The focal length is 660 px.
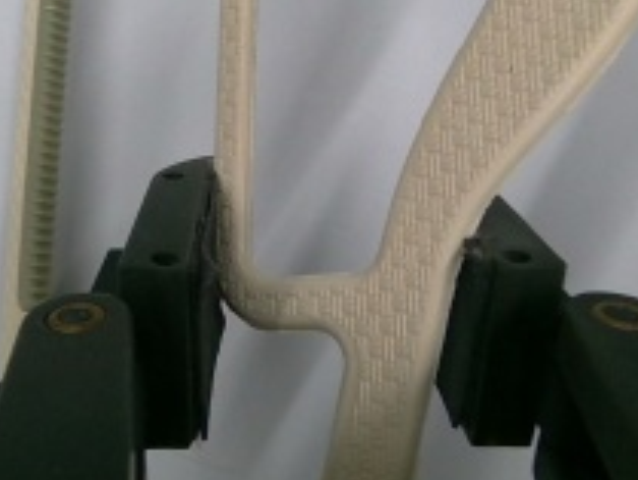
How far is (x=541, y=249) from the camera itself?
8.2 cm

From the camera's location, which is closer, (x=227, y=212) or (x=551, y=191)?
(x=227, y=212)

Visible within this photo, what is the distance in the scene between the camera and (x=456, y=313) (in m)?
0.09

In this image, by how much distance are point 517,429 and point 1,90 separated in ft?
0.40

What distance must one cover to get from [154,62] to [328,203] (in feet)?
0.16

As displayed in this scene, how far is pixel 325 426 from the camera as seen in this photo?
0.14 meters

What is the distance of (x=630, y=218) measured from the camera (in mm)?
146

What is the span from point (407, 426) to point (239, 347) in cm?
5.8

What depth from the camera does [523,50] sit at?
71 millimetres

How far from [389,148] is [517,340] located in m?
0.07

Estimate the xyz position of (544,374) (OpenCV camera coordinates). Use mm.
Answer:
(27, 16, 82)

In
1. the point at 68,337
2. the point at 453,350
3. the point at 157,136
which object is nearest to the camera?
the point at 68,337

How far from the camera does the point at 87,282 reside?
13.4 cm

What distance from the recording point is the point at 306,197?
14.1 centimetres

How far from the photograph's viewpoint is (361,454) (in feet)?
0.28

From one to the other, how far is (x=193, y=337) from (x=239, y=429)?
0.201 ft

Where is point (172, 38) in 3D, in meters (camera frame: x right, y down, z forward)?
(-0.033, -0.045, 0.144)

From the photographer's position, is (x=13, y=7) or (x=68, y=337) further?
(x=13, y=7)

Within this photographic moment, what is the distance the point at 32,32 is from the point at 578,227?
12.6cm

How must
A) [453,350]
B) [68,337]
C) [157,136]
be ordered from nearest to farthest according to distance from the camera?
[68,337] < [453,350] < [157,136]

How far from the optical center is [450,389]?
0.296ft

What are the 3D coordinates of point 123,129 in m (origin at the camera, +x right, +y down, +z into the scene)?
(-0.042, -0.024, 0.140)
